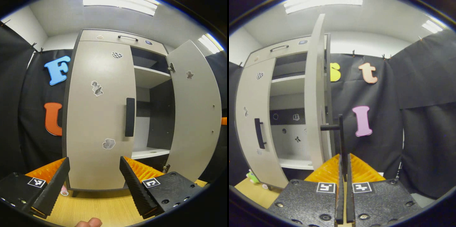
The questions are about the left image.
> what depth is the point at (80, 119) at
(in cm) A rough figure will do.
33 centimeters
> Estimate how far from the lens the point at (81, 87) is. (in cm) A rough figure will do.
33 centimeters
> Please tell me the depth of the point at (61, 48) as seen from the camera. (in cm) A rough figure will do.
77 centimeters
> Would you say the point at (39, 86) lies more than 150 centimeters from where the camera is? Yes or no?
no
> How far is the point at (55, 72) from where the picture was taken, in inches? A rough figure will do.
29 inches
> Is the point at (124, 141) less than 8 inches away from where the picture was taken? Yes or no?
no
